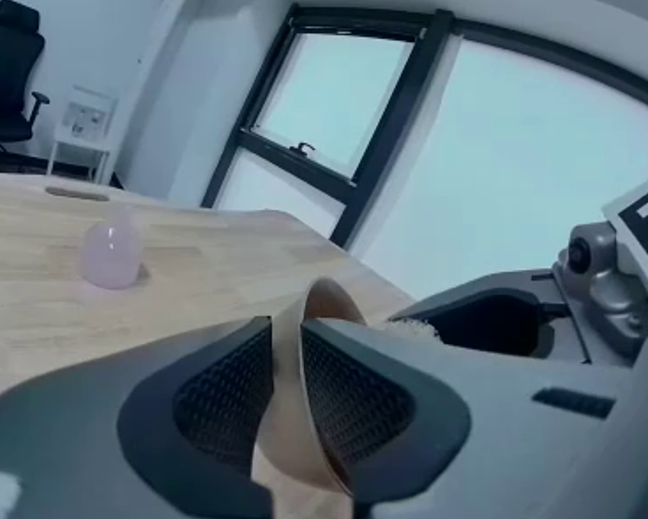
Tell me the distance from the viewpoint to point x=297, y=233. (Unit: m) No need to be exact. 0.81 m
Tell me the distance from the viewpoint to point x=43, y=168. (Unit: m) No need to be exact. 1.33 m
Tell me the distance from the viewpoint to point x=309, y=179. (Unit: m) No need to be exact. 1.23 m
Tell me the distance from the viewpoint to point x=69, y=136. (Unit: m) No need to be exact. 1.14 m
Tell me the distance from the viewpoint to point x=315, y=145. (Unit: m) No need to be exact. 1.27 m
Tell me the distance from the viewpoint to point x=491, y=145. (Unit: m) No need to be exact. 0.91 m
